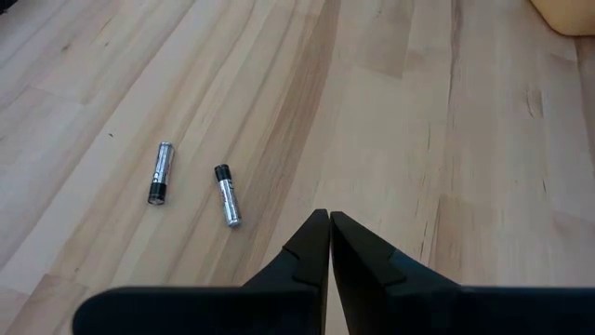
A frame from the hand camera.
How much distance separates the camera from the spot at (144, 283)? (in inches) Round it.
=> Around 7 inches.
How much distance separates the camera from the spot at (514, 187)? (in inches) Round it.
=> Around 10 inches.
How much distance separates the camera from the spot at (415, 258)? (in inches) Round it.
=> Around 8 inches.
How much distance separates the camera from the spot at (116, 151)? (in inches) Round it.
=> Around 8 inches.
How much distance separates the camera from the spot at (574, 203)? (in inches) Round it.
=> Around 10 inches.
